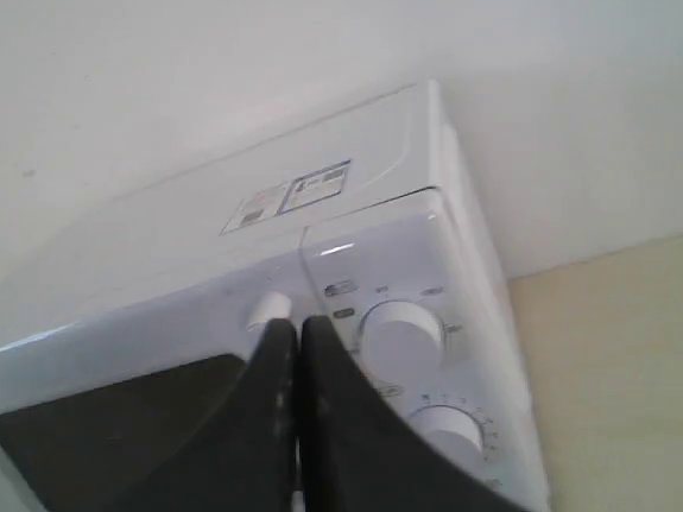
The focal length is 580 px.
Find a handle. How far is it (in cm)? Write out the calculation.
Location: (270, 307)
Endpoints: (247, 319), (290, 300)
Span in pixels = √((290 - 247)² + (319 - 300)²) = 47 px
Real span ≈ 2.6 cm
Depth = focal length × real span / span in pixels = 580 × 2.6 / 47 = 32.1 cm
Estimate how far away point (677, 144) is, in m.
0.59
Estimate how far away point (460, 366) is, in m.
0.34
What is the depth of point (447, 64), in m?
0.60
